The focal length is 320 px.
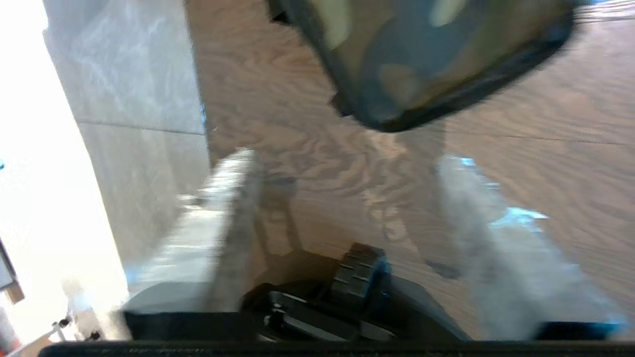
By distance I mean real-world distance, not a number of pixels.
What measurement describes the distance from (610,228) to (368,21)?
380mm

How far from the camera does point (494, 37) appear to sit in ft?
0.785

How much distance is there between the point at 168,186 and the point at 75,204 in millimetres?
587

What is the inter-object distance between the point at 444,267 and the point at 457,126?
0.739 ft

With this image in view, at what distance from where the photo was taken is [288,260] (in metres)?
0.680

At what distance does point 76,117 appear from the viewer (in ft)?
2.986

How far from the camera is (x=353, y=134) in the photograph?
1.661 ft

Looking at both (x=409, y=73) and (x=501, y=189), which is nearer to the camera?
(x=409, y=73)

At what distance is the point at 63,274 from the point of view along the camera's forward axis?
1.462 metres

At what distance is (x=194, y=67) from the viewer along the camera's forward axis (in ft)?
2.041

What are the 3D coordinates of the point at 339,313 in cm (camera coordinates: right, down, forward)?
(2.5, 16.9, 40.9)

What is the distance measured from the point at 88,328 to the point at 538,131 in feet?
6.568

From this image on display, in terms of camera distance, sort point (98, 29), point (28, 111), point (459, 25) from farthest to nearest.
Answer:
point (28, 111) → point (98, 29) → point (459, 25)

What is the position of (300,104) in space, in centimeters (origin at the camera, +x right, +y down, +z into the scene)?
(-3.2, -12.8, 53.5)

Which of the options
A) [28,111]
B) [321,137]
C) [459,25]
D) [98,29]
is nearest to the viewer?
[459,25]

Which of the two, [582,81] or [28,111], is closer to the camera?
[582,81]

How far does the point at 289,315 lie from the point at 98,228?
39.35 inches

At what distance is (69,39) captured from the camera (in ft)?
2.614

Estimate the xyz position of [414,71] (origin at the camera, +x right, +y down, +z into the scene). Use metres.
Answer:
(0.082, -0.095, 0.276)

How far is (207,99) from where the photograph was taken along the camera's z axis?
635mm

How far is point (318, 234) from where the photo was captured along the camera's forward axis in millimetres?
614

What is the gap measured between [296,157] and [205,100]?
0.231 m
